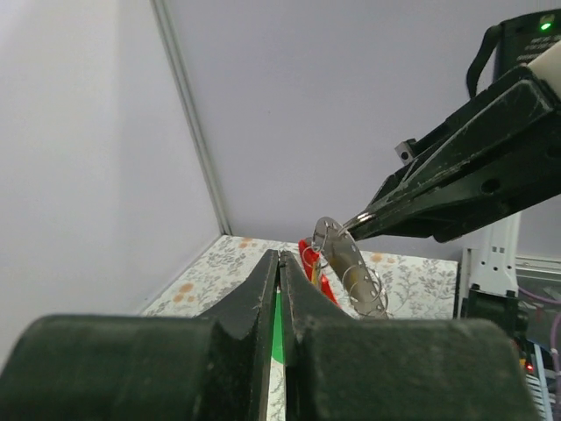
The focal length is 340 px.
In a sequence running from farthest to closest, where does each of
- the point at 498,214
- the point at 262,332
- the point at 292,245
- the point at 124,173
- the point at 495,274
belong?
the point at 292,245 → the point at 124,173 → the point at 495,274 → the point at 498,214 → the point at 262,332

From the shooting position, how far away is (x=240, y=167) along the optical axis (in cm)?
103.2

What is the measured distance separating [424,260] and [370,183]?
0.766 feet

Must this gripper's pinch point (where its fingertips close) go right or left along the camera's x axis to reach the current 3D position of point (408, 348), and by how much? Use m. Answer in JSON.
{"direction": "right", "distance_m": 0.016}

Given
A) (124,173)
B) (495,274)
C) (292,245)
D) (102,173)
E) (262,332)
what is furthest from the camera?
(292,245)

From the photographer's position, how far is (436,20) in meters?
0.642

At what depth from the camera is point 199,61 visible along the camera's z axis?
35.68 inches

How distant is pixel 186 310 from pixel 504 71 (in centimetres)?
80.6

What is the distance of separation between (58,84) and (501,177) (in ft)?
2.582

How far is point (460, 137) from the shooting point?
0.187 m

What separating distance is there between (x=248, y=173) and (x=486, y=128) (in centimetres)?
87.8

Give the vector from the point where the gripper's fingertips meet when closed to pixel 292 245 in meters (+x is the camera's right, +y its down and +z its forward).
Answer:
(0.032, 0.070, 0.874)

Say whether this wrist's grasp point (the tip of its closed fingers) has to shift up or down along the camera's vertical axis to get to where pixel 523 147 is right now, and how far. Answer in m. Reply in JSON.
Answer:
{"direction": "up", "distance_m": 0.053}

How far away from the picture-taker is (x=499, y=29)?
25.2cm

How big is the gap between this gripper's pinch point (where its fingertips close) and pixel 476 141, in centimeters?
12.8

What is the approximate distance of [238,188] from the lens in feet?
3.531

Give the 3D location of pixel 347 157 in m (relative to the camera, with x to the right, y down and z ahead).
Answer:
(0.164, -0.147, 0.867)

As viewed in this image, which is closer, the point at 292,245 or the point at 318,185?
the point at 318,185

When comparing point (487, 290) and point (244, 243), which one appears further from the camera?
point (244, 243)

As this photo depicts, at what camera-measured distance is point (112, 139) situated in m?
0.787

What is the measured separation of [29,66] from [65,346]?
2.614ft

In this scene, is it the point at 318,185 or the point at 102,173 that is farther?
the point at 318,185

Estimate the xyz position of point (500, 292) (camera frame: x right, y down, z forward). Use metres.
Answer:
(0.331, 0.117, 0.511)

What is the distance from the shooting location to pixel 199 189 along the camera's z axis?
106.7 cm

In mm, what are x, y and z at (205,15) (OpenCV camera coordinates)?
(-191, -494, 834)

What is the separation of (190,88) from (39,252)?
56.9 cm

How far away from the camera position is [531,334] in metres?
0.615
